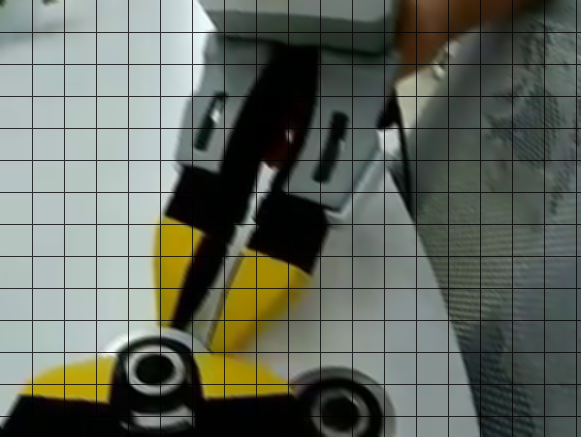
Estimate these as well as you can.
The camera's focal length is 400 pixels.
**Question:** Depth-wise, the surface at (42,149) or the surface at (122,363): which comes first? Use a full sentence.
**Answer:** Comparing the surface at (42,149) and the surface at (122,363), the smaller distance from the camera belongs to the surface at (122,363).

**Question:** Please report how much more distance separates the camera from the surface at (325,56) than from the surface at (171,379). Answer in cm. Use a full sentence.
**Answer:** Compared with the surface at (171,379), the surface at (325,56) is farther from the lens by 2.5 cm.

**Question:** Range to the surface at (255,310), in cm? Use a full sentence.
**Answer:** The camera sees the surface at (255,310) at a depth of 13.5 cm.

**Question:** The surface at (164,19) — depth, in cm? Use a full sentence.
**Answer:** Relative to the camera, the surface at (164,19) sits at a depth of 77.0 cm.

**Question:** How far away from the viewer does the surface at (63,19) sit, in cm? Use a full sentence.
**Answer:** From the viewpoint of this photo, the surface at (63,19) is 79.0 cm away.

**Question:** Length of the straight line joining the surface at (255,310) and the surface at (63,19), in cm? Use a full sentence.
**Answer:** The surface at (255,310) and the surface at (63,19) are 99.4 cm apart.

